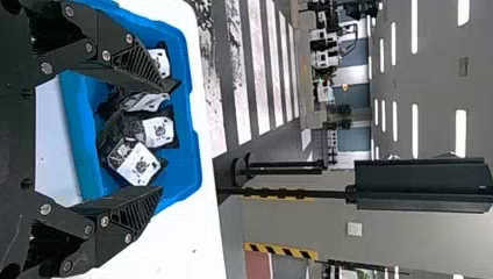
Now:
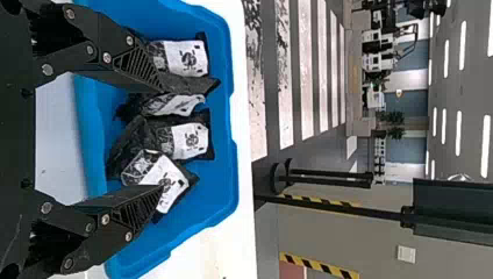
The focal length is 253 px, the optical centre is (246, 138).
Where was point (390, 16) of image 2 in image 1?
[333, 17]
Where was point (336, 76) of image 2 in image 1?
[288, 73]
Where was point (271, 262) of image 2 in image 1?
[237, 252]
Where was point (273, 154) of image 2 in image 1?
[233, 149]
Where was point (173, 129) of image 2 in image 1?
[144, 122]
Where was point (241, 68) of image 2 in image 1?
[197, 68]
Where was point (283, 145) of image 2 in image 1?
[241, 141]
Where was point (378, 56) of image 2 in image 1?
[325, 53]
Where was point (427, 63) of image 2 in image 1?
[367, 59]
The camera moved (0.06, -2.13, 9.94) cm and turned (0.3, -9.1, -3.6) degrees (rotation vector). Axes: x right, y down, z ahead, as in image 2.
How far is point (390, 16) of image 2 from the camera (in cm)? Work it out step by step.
In image 1: (333, 17)
Lens distortion: small
Corrected for the turn = (333, 17) rotated by (-0.3, 9.1, 3.6) degrees = (389, 17)
Shift in x = 389 - 390 = -1 px, too small to triangulate
Depth by eye: about 799.0 cm
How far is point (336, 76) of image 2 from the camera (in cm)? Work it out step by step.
In image 1: (288, 73)
Lens distortion: small
Corrected for the turn = (288, 73) rotated by (-0.3, 9.1, 3.6) degrees = (335, 76)
Shift in x = 335 - 336 = -1 px, too small to triangulate
Depth by eye: about 522.7 cm
